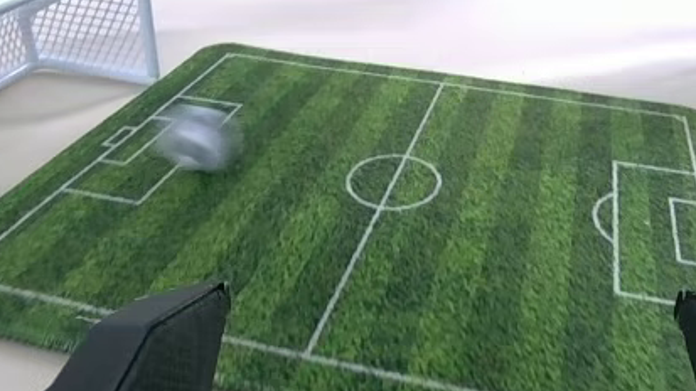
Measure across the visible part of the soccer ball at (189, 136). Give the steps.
Real size ≈ 3.0 cm
Endpoints: (157, 133), (241, 143)
Size in the image = √((241 - 157)² + (143 - 133)²) = 85 px
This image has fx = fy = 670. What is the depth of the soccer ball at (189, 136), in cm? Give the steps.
Depth = focal length · real size / size in the image = 670 · 3.0 / 85 = 23.6 cm
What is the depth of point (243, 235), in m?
0.20
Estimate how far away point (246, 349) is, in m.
0.17
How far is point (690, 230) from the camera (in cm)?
21.2
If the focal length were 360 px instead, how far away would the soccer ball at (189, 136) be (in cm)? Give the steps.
Depth = focal length · real size / size in the image = 360 · 3.0 / 85 = 12.7 cm
